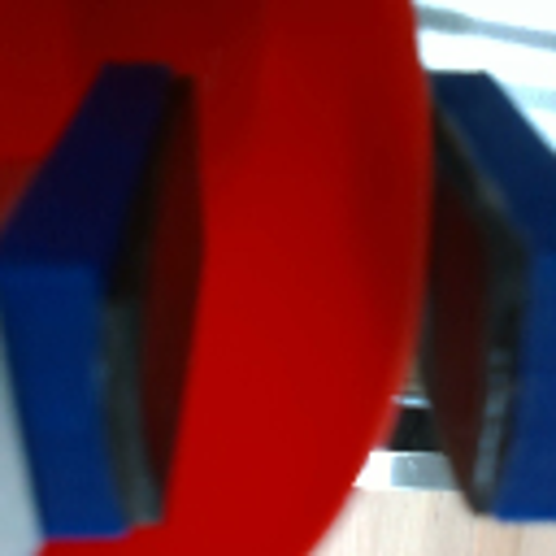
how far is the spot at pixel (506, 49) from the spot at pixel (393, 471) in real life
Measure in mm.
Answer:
182 mm
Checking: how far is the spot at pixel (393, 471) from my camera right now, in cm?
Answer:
31.7 cm
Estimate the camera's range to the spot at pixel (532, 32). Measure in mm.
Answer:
231 mm
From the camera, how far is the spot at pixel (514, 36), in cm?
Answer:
23.1 cm
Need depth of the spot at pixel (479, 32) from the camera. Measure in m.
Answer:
0.230 m
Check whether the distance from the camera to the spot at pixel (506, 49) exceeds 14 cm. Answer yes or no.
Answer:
Yes
